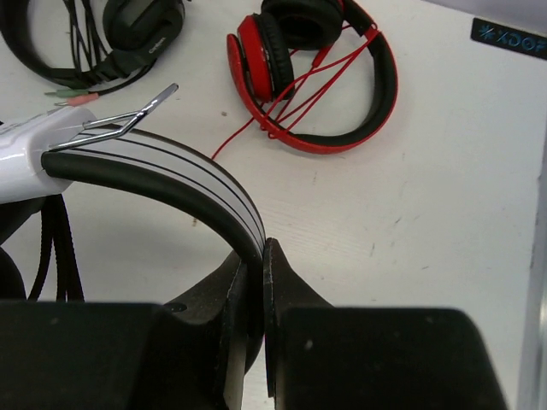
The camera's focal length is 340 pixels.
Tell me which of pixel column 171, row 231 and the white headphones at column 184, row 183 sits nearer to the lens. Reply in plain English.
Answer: The white headphones at column 184, row 183 is nearer the lens.
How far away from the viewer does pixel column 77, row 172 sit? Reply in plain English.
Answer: Its depth is about 9.0 cm.
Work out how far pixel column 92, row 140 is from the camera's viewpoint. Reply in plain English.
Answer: 9.3 cm from the camera.
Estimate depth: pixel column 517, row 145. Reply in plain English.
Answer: Its depth is about 40.6 cm.
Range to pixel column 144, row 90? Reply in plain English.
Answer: The depth is 38.4 cm.
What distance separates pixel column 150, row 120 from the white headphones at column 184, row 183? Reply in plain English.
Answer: Around 31.9 cm, point to point.
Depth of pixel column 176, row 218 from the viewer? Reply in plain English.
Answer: Its depth is about 36.7 cm.
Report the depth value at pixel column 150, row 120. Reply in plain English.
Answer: Around 37.9 cm.
